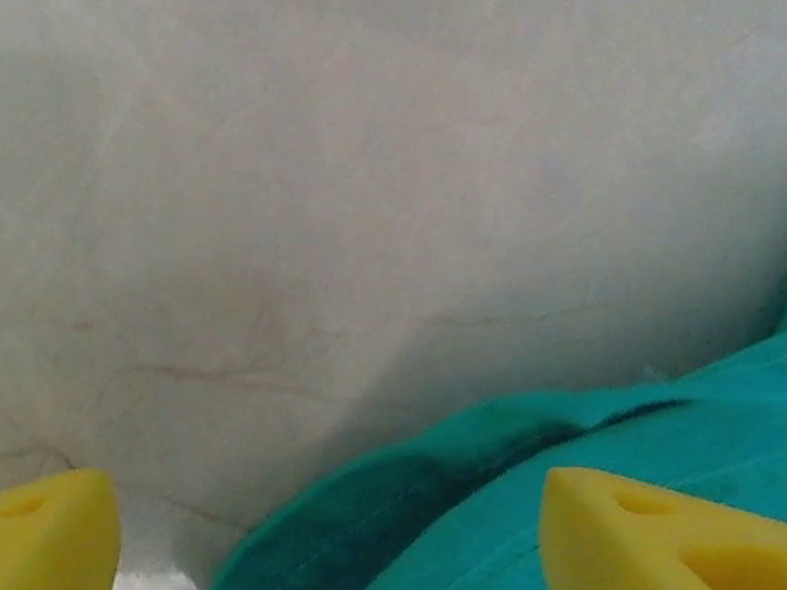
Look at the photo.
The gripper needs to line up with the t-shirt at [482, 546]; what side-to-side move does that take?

right 2.2 centimetres

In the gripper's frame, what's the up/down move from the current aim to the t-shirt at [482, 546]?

down 1.2 centimetres

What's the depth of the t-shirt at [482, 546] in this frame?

10.2 centimetres

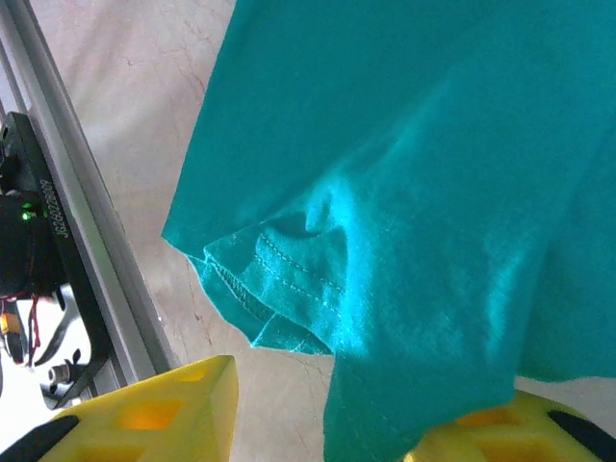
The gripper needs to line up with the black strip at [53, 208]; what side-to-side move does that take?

left 15.5 centimetres

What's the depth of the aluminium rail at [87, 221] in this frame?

21.2 centimetres

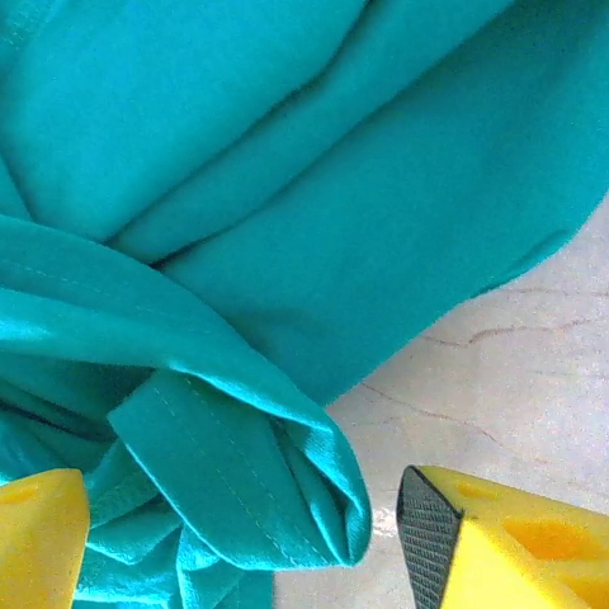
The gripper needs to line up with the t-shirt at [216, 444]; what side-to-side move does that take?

left 0.5 centimetres

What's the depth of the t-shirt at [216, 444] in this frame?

10.1 centimetres

